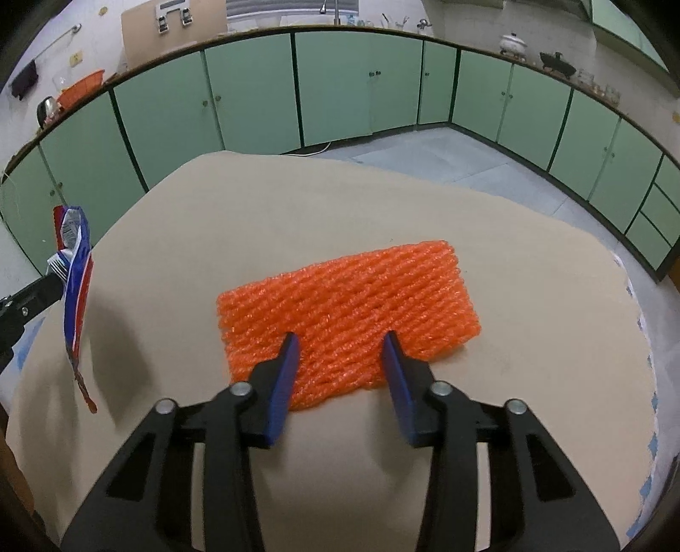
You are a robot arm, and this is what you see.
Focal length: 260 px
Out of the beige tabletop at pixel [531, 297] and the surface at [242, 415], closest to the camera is the surface at [242, 415].
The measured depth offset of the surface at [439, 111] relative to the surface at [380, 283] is 151.9 centimetres.
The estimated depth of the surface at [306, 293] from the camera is 12.2 centimetres.
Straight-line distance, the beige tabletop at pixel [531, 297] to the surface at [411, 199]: 12.2 centimetres.
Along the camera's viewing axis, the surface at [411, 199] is 20.5 centimetres out.
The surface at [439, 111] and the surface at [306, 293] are 215.9 centimetres apart.
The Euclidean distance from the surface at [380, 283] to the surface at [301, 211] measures 10.4 centimetres.
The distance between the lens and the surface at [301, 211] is 19.8 centimetres.
